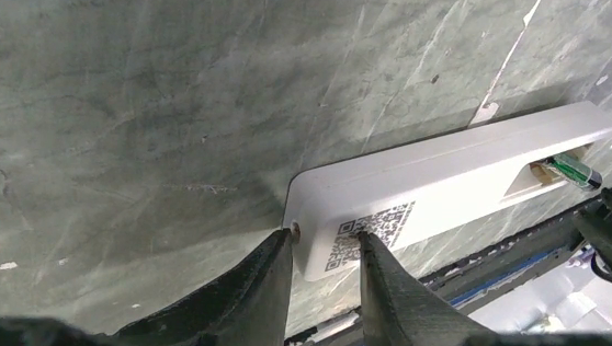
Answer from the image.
Q1. whats closer to the camera the remote control near (451, 177) or the spot at (222, 131)
A1. spot at (222, 131)

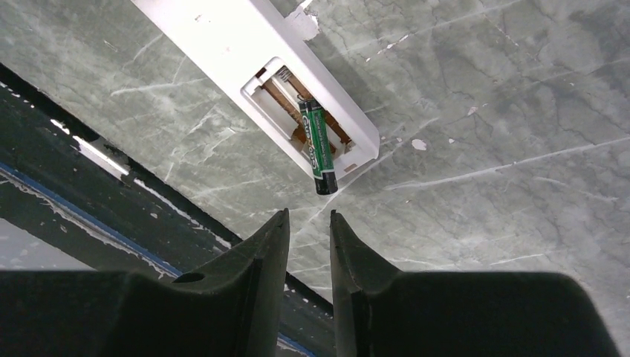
Q2. whats closer to the camera the spot at (224, 108) or the remote near (223, 38)
A2. remote near (223, 38)

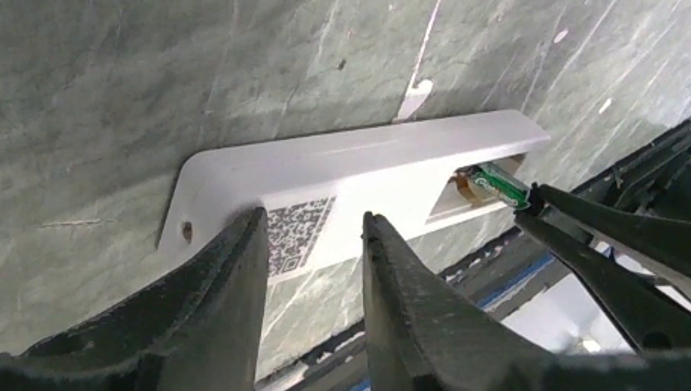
Q3. whats closer to the camera the spot at (576, 57) or the spot at (181, 341)
A3. spot at (181, 341)

